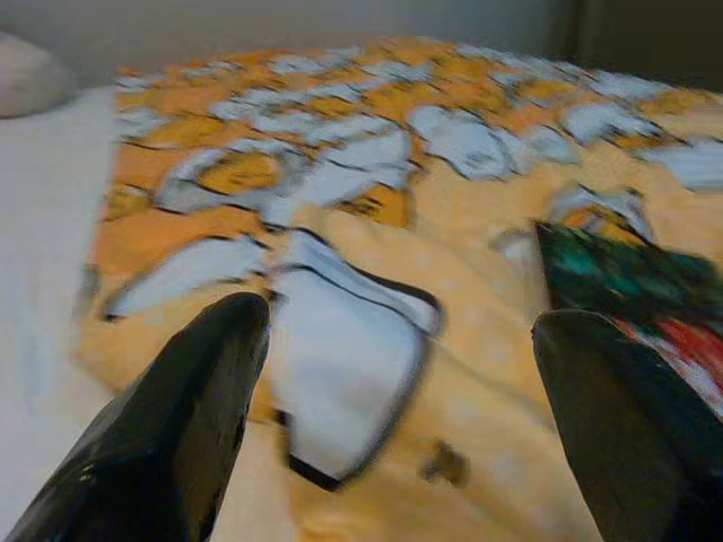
Judge whether point (x=667, y=309) lies more than 0.5 m away from the camera. Write 1 for yes and 0 for no.
0
Tell me how far into the scene point (x=459, y=71) sits, measured from the camera.
The depth of point (x=459, y=71) is 0.844 m.
Say the depth of point (x=672, y=191).
Seen from the camera, point (x=672, y=191) lies at a depth of 0.417 m.
What's nearer the camera in this picture, point (x=524, y=472) or point (x=582, y=225)?
Looking at point (x=524, y=472) and point (x=582, y=225), what sits nearer the lens is point (x=524, y=472).
Can you estimate how far point (x=524, y=472) is from point (x=132, y=169)?
The direct distance between point (x=132, y=169) and point (x=524, y=472) works out to 0.553 m.
Need the closer of point (x=410, y=78) and point (x=132, y=169) to the camera.
Comparing point (x=410, y=78) and point (x=132, y=169), the smaller distance from the camera belongs to point (x=132, y=169).
